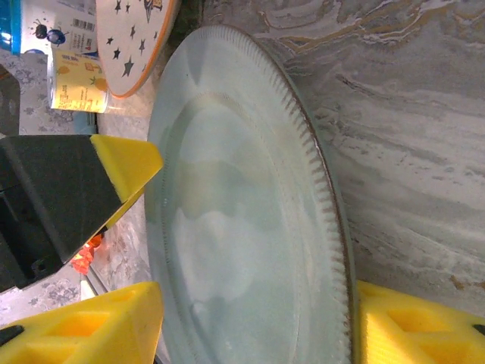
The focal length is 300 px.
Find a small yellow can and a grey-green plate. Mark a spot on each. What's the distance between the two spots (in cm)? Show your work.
Small yellow can: at (76, 80), depth ≈ 36.5 cm
Grey-green plate: at (251, 265), depth ≈ 16.3 cm
Gap in the image plane ≈ 27.3 cm
Depth gap = 36.5 - 16.3 = 20.2 cm
Distance = √(gap in the image plane² + depth gap²) = √(27.3² + 20.2²) = 34.0 cm
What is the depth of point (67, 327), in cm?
6.9
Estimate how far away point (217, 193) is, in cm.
19.1
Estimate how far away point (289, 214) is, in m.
0.132
